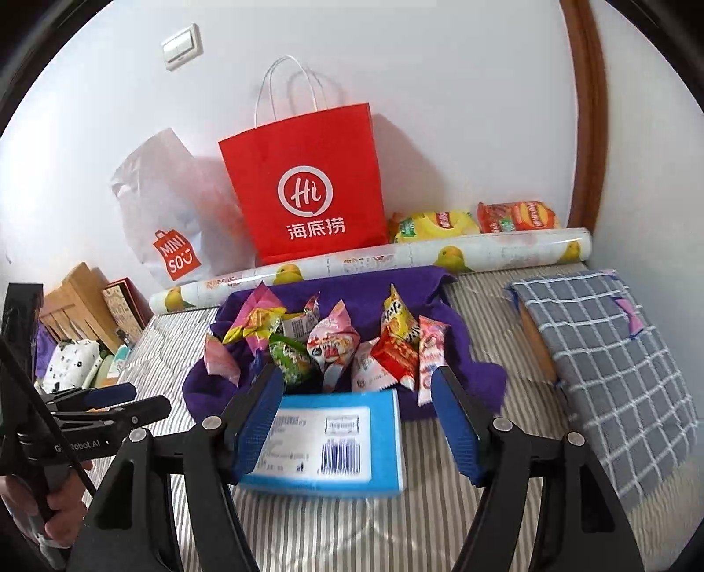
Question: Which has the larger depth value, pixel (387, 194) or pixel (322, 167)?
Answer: pixel (387, 194)

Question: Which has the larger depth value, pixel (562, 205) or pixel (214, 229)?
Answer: pixel (562, 205)

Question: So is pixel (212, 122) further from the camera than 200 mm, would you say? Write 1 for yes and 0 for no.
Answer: 1

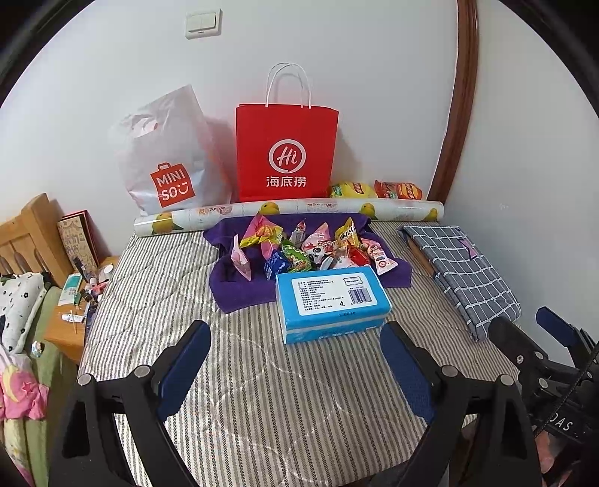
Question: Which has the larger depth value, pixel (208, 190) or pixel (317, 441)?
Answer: pixel (208, 190)

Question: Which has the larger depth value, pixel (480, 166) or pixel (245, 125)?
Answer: pixel (480, 166)

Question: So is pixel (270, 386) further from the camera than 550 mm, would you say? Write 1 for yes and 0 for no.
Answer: 0

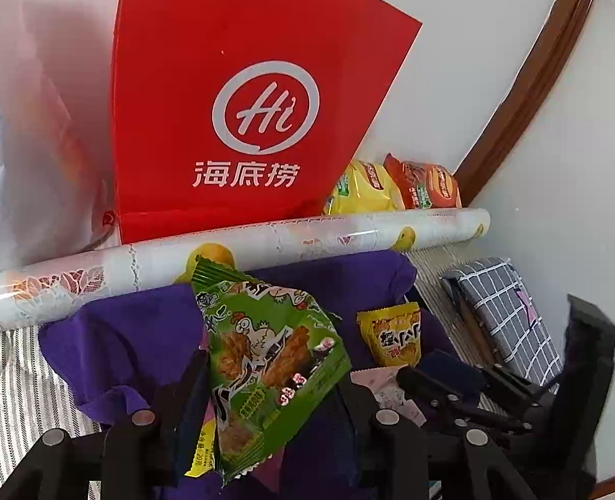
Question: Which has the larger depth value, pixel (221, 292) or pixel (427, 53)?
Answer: pixel (427, 53)

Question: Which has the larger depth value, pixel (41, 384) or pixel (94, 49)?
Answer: pixel (94, 49)

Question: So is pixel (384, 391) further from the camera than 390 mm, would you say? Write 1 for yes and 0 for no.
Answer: 0

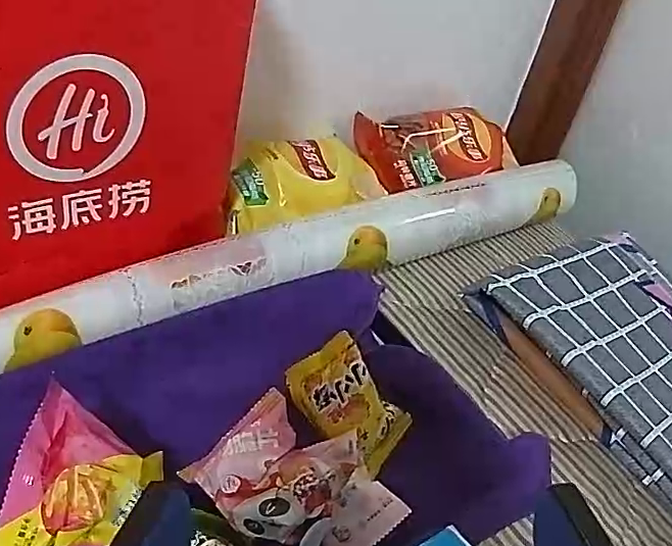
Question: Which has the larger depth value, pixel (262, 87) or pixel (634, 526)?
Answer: pixel (262, 87)

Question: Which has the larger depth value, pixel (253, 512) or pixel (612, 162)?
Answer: pixel (612, 162)

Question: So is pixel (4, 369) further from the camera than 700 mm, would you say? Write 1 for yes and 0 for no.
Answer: 0

